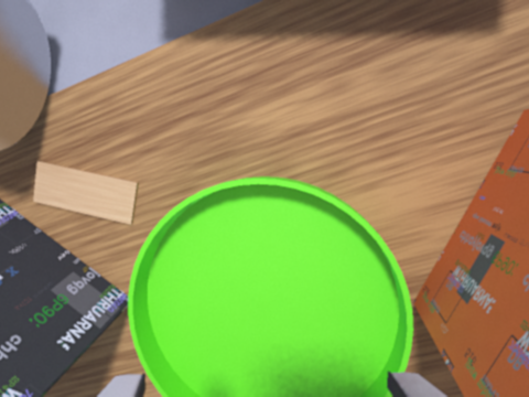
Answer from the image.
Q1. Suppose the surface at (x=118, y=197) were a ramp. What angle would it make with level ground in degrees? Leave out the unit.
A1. 0

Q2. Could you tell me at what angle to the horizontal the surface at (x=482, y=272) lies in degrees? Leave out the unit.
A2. 90

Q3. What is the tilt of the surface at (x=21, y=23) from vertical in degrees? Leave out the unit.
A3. 0

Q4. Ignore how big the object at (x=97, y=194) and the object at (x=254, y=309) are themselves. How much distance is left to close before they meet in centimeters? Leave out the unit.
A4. 1.7

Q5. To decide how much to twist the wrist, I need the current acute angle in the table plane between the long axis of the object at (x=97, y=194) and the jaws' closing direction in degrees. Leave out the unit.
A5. 11

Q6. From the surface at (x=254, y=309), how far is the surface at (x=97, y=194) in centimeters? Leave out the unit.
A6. 11.0

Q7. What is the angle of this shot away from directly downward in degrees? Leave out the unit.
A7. 11

